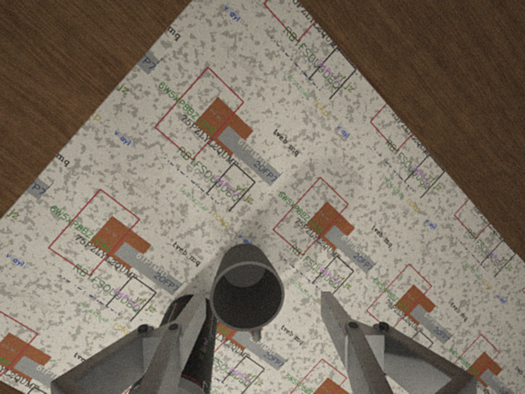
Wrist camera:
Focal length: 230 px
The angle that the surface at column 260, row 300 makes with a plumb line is 6 degrees.
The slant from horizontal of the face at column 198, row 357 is 90 degrees.
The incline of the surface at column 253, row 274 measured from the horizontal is 0 degrees.
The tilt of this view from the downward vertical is 11 degrees.
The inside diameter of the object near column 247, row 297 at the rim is 0.07 metres.
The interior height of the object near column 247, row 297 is 0.07 metres.
